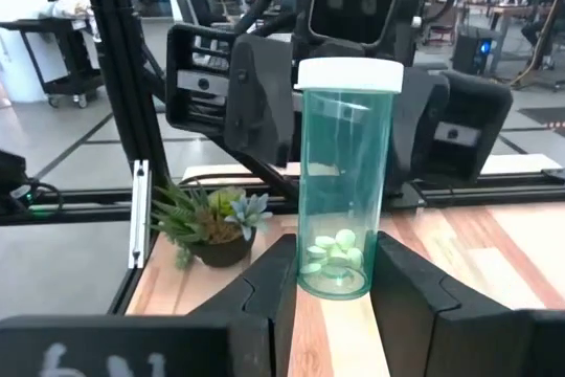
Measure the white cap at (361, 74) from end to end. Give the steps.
Real size ~ 2.6 cm
Edge pixels: (300, 72), (402, 76)
Size in the image = sqrt((402 - 300)**2 + (76 - 72)**2) = 102 px
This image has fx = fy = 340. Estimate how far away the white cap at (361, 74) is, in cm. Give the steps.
Depth = focal length * real size / size in the image = 340 * 2.6 / 102 = 8.7 cm
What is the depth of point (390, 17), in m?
0.178
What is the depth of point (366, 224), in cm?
9.6
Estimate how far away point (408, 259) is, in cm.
8.4
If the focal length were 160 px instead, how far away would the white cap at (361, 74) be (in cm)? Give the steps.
Depth = focal length * real size / size in the image = 160 * 2.6 / 102 = 4.1 cm
